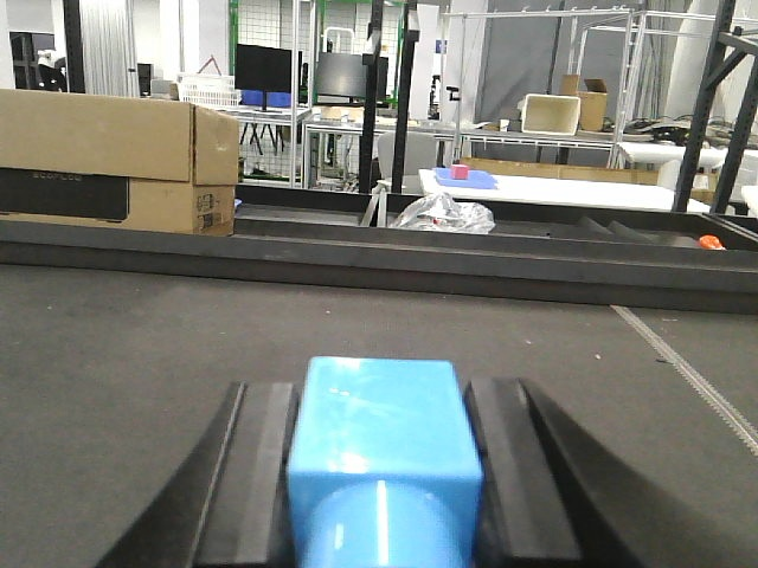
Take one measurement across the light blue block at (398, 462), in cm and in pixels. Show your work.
Physical size ≈ 2.8 cm
Edge pixels: (288, 462), (481, 462)
Apparent size = 481 - 288 = 193 px
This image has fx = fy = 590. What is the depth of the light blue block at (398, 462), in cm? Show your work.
Distance = focal length · physical size / apparent size = 590 · 2.8 / 193 = 8.6 cm
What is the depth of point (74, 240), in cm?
99.5
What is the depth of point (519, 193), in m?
2.194
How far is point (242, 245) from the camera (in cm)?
99.0
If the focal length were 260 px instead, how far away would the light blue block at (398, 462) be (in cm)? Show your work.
Distance = focal length · physical size / apparent size = 260 · 2.8 / 193 = 3.8 cm
